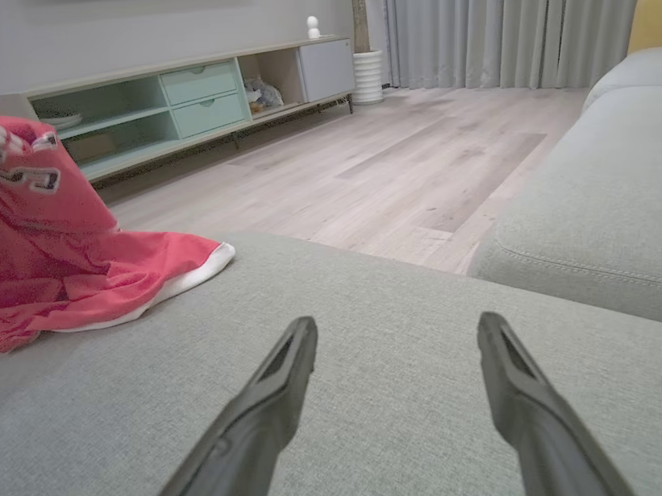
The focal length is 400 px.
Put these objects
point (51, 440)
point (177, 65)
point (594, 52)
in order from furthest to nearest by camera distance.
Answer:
1. point (594, 52)
2. point (177, 65)
3. point (51, 440)

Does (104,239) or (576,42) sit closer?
(104,239)

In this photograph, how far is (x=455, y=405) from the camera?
0.23m

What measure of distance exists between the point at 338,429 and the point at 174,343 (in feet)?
0.59

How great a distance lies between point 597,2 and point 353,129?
1.97m

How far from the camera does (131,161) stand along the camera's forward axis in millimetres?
2021

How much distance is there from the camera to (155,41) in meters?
2.33

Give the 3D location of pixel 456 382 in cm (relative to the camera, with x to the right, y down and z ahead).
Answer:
(8.3, 8.9, 24.8)

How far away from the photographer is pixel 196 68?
7.091 feet

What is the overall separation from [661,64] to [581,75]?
5.604 feet

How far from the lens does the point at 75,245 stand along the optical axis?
42.3 cm

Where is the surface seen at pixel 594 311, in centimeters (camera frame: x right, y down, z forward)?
(21.8, 5.1, 29.9)

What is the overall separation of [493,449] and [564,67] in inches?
142.87

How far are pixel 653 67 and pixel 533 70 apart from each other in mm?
1884

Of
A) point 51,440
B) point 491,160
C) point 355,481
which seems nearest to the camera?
point 355,481

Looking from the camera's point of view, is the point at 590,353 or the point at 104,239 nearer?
the point at 590,353

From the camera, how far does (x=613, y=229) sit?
1.446ft

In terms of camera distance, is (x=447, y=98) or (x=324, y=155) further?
(x=447, y=98)

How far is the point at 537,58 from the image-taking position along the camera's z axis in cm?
311.0

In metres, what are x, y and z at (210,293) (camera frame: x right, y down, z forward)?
(-0.121, 0.047, 0.422)

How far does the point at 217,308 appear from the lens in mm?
390

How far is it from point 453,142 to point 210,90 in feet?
4.19

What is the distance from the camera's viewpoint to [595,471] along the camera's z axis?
5.5 centimetres
